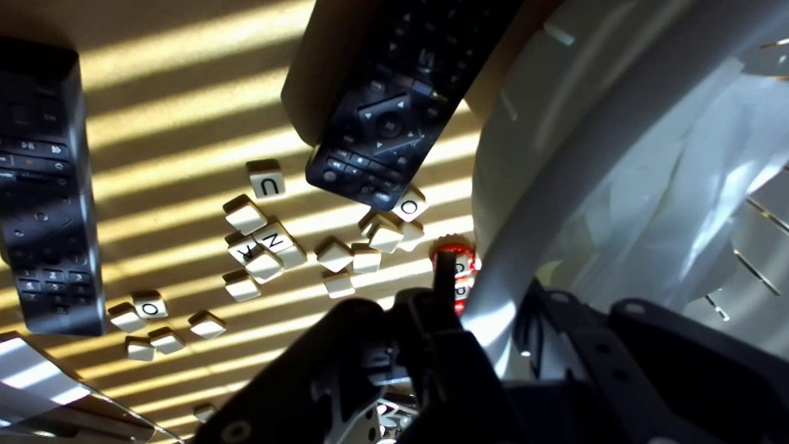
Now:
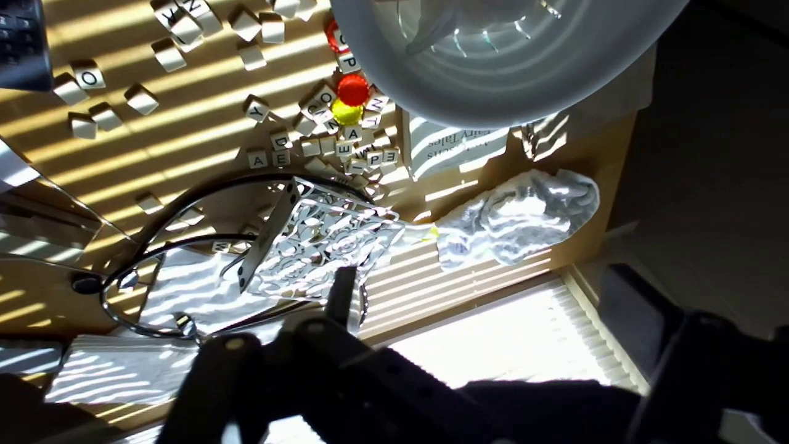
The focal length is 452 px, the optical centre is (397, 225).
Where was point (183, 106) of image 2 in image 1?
[252, 330]
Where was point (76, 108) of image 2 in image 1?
[134, 333]
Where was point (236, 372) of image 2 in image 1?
on the gripper
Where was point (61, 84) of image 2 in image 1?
[120, 313]
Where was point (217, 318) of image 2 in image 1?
out of view
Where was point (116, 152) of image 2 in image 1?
[175, 369]
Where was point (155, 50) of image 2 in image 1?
[227, 281]
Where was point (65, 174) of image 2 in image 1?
[119, 388]
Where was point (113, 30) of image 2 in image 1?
[181, 264]
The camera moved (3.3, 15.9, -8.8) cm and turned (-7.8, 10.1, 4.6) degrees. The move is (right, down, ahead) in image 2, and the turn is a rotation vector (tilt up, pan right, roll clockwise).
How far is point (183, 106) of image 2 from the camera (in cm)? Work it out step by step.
Same point in image 1: (252, 330)
Lens distortion: small
Without the rotation = (252, 330) rotated by (7.8, -10.1, -4.6) degrees = (170, 287)
Shift in y = 287 - 106 = 181 px
Pixels from centre = 287 - 225 = 62 px
Depth = (focal length * move down - pixels from centre * move ahead) / shift = (452 * 15.9 - 62 * (-8.8)) / 181 = (7186.8 - (-545.6)) / 181 = 7732.4 / 181 = 42.7 cm
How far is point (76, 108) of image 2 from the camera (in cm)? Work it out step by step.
Same point in image 1: (134, 333)
Lens distortion: small
Without the rotation = (134, 333) rotated by (7.8, -10.1, -4.6) degrees = (32, 305)
Shift in y = 305 - 108 = 197 px
Pixels from centre = 305 - 225 = 80 px
Depth = (focal length * move down - pixels from centre * move ahead) / shift = (452 * 15.9 - 80 * (-8.8)) / 197 = (7186.8 - (-704)) / 197 = 7890.8 / 197 = 40.1 cm
